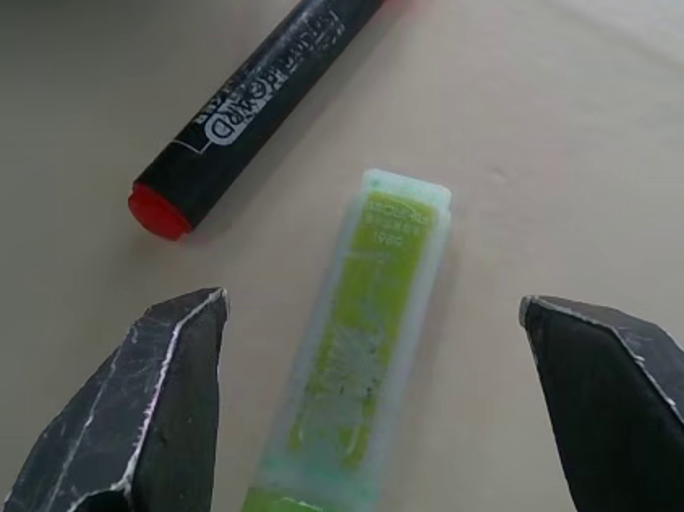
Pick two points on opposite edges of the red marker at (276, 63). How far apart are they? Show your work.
Physical size ≈ 1.7 cm
Endpoints: (259, 47), (307, 91)
Size in the image = √((307 − 259)² + (91 − 47)²) = 65 px
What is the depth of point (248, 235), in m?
0.152
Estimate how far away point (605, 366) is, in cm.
7.7
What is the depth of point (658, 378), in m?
0.068
